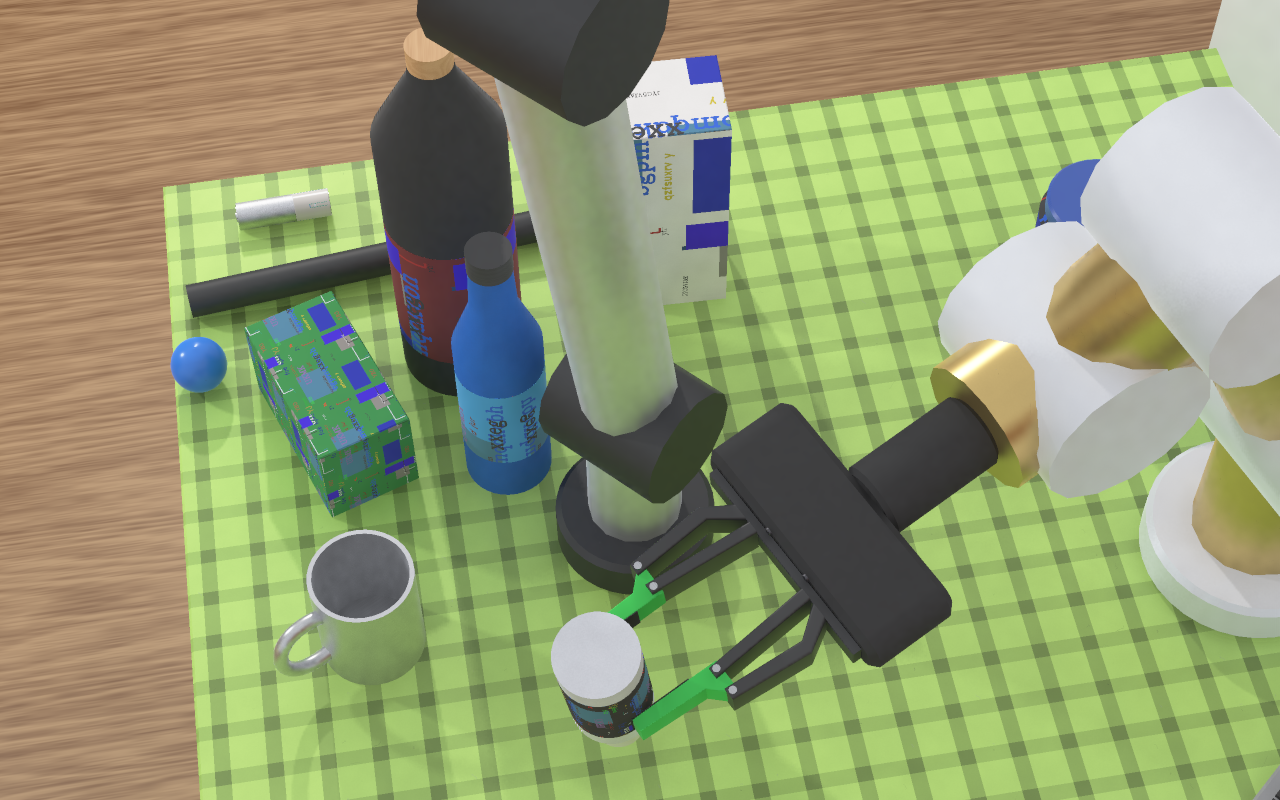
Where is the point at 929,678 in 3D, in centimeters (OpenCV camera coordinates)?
(19.0, 18.3, 146.6)

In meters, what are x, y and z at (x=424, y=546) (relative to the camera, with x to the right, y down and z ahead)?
(-0.147, 0.100, 1.528)

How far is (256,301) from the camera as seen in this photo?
1637 millimetres

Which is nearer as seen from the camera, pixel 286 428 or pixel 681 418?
pixel 681 418

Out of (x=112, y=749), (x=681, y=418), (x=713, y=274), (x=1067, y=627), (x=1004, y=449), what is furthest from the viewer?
(x=112, y=749)

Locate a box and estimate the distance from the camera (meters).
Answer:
[332,403], 1.508 meters

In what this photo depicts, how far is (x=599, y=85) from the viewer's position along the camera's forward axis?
105.2 cm

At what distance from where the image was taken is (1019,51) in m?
2.84

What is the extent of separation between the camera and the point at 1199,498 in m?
1.47

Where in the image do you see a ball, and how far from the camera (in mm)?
(198, 364), 1574 mm

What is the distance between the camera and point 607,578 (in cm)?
148.9

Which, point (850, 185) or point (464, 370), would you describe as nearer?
point (464, 370)

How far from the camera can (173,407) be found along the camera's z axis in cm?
252.6

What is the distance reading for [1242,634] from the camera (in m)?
1.48

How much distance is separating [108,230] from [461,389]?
1.33 meters

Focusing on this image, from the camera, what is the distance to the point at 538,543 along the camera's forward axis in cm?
152.8

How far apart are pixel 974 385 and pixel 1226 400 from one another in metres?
0.18

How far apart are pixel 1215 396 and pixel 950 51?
153.4 cm

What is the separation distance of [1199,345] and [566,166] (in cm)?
33.3
